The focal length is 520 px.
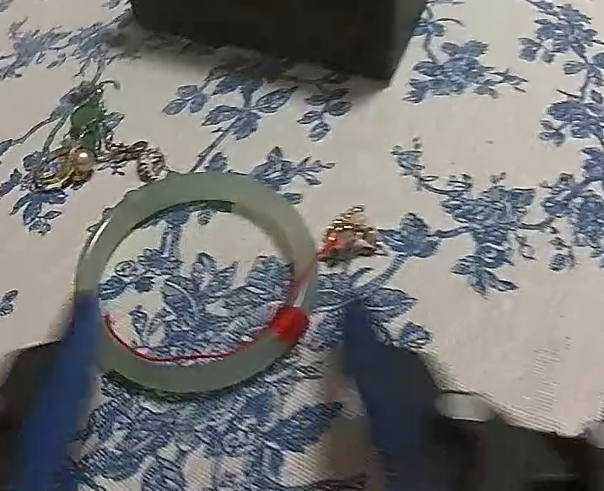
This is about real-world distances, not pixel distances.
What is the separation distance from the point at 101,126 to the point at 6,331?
0.09m

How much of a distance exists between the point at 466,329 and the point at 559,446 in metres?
0.06

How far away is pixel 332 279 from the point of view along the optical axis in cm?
15.0

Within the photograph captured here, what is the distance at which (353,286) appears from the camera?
0.15 m

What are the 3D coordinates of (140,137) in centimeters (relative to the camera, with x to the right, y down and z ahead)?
(-6.1, -4.0, 18.7)

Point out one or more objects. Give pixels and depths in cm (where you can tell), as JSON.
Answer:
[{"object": "pale green jade bangle", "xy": [198, 280]}, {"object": "small gold charm", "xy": [344, 237], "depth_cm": 15.8}]

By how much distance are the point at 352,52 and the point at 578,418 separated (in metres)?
0.15

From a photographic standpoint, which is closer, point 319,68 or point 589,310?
point 589,310

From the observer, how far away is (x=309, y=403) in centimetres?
13.0

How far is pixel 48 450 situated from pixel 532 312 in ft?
0.42

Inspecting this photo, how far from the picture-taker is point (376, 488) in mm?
117

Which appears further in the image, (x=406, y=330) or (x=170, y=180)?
(x=170, y=180)

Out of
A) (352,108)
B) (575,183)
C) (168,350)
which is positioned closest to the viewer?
(168,350)

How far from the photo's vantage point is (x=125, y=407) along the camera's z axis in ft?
0.42

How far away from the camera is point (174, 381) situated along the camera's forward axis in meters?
0.13

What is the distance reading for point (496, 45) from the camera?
21.3 cm

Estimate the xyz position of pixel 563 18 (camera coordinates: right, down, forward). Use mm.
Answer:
(140, -110, 227)

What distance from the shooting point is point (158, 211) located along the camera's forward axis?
166 mm
